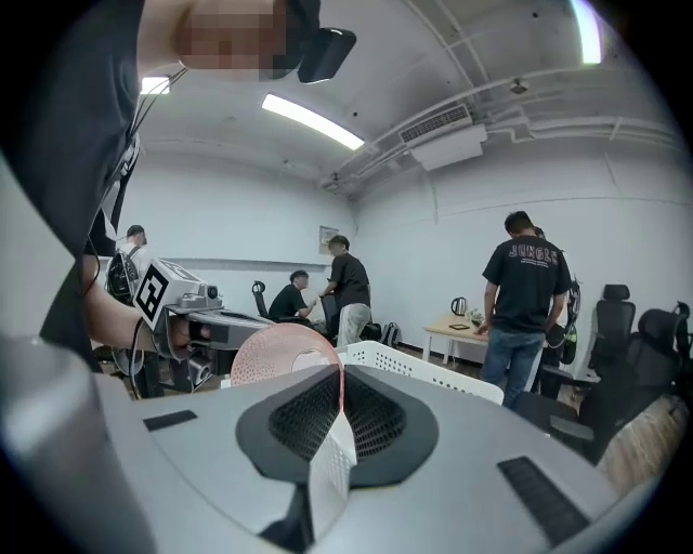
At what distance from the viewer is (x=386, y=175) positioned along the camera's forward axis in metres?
2.916

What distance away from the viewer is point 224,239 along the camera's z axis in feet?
7.257

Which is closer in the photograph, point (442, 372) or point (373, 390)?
point (373, 390)

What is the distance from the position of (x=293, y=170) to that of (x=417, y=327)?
11.818ft

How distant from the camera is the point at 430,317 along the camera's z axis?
2463mm

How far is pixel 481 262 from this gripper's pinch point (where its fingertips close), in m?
2.597

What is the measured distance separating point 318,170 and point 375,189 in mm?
1301

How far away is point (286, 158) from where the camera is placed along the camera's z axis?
7.245 feet

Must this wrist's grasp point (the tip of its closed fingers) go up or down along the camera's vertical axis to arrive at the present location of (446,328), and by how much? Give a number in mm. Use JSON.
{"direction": "down", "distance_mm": 368}

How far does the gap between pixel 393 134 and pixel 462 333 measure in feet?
9.325

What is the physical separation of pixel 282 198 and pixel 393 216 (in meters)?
2.121

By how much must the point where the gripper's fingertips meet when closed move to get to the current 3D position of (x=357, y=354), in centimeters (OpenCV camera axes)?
(4.8, 15.0, 33.9)

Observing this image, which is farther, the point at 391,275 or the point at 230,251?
the point at 391,275

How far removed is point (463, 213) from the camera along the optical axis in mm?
2000

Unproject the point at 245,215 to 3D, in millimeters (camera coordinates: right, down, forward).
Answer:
(-1619, -1110, 2368)

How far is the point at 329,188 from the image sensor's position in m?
3.180

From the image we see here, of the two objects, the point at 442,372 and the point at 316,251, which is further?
the point at 316,251

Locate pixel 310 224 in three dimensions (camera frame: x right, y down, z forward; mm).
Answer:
(-658, -1156, 3105)

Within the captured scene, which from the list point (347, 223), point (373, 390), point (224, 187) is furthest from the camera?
point (347, 223)

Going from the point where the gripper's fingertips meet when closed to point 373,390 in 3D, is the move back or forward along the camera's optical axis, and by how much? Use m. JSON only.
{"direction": "back", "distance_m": 0.033}

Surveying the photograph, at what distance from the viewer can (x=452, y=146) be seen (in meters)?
1.534

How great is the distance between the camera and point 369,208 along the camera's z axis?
342.6 cm

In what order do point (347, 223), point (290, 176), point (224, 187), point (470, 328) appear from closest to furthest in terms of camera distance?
point (470, 328)
point (224, 187)
point (290, 176)
point (347, 223)

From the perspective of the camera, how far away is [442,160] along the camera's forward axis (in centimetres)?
184.9

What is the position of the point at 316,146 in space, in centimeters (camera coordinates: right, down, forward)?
(-44.9, -228.5, 226.9)

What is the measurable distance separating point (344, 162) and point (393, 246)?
5.566ft

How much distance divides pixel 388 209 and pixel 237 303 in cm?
325.2
